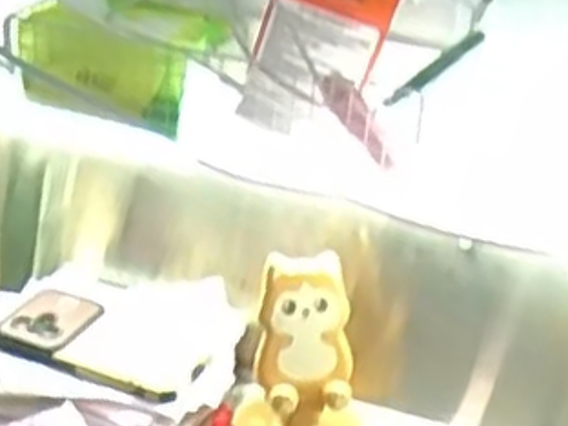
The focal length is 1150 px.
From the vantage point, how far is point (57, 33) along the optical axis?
0.786 metres

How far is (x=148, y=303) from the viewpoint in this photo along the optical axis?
2.965 feet

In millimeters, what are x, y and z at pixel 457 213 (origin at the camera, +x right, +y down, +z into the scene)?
(115, 1, 757)

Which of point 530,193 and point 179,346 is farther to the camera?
point 179,346

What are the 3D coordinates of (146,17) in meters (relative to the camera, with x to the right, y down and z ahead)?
(-0.096, -0.137, 0.806)

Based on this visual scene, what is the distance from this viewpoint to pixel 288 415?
834mm

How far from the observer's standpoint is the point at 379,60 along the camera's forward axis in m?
0.776

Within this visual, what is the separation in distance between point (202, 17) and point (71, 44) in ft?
0.322

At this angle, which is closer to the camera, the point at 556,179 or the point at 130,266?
the point at 556,179

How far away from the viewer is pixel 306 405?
83.8 centimetres

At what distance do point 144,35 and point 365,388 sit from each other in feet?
1.130

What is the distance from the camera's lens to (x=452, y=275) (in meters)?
0.838

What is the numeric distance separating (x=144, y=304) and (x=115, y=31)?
0.237 metres

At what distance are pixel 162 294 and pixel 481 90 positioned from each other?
32.2 cm

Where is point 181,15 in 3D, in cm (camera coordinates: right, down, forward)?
(-7.3, -14.0, 81.9)

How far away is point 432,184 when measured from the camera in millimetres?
738

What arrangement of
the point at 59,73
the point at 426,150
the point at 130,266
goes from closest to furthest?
the point at 426,150 → the point at 59,73 → the point at 130,266

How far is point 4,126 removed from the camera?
100.5 cm

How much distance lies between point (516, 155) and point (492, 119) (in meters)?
0.030

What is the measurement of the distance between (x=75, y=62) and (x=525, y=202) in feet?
1.050

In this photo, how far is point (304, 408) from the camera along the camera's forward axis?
84.1 cm

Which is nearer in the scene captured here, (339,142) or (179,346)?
(339,142)

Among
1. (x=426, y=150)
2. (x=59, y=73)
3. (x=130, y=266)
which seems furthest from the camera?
(x=130, y=266)
